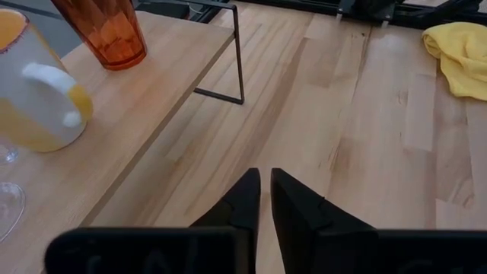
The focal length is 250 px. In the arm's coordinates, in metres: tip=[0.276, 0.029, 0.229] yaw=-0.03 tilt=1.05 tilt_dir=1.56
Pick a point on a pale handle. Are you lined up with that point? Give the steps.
Pale handle: at (46, 78)
Going straight down, the gripper lands: below the picture
Offset right in the picture ≈ -0.152 m
Offset up in the picture ≈ 0.087 m
Picture right, in the arm's axes = (cos(yaw), sin(yaw)) = (cos(-0.03), sin(-0.03)) = (1.000, -0.030)
Picture up, in the arm's axes = (-sin(yaw), cos(yaw)) = (0.030, 1.000)
Move = offset right * picture right + offset up * picture up = -0.152 * (1.000, -0.030) + 0.087 * (0.030, 1.000) = (-0.149, 0.092) m
Goal = tip + move = (0.276, 0.029) + (-0.149, 0.092) = (0.127, 0.121) m
Distance to move = sqrt((-0.149)^2 + 0.092^2) = 0.175 m
Lined up (within 0.02 m)? 0.175 >= 0.02, so no
